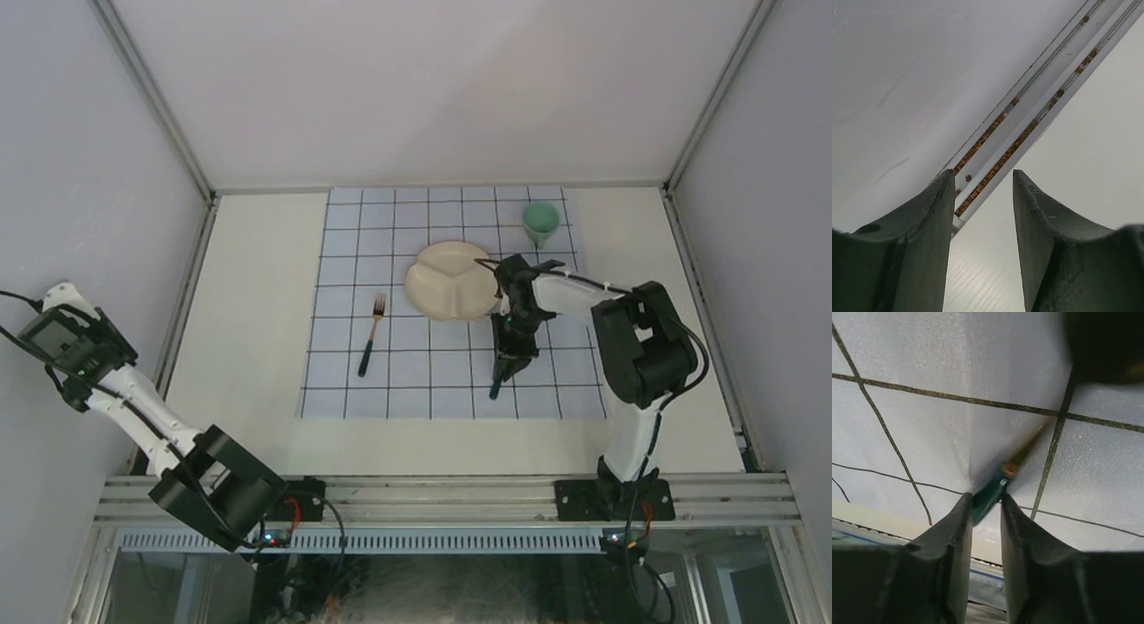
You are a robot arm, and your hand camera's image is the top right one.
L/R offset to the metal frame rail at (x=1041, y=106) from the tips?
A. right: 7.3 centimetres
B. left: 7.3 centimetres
A
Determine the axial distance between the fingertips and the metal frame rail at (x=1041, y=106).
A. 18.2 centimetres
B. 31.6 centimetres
A
